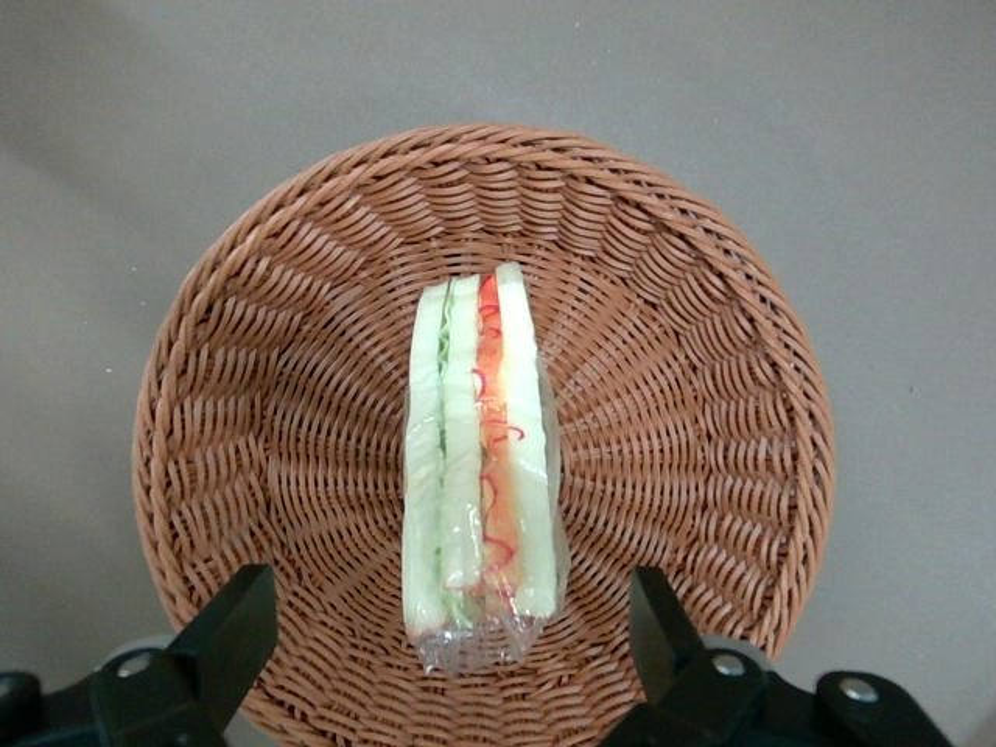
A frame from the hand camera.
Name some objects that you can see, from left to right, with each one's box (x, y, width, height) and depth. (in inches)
brown wicker basket: [134, 126, 699, 619]; 11.5 in
wrapped sandwich: [403, 263, 165, 409]; 7.2 in

